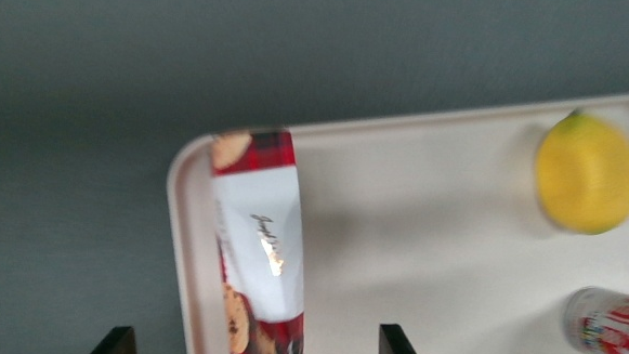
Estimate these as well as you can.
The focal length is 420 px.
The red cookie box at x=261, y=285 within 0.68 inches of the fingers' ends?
No.
